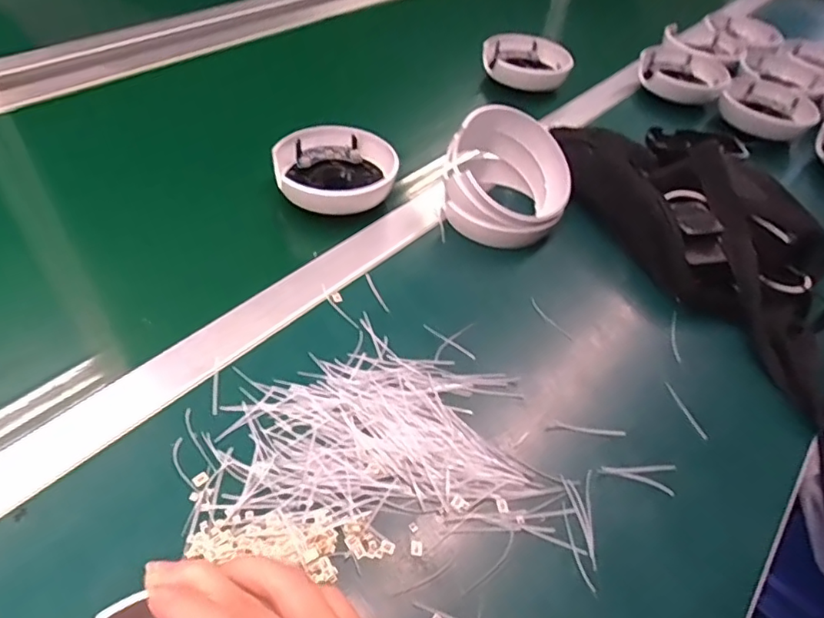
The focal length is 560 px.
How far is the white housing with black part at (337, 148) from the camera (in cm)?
53.8
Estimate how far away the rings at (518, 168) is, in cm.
51.7
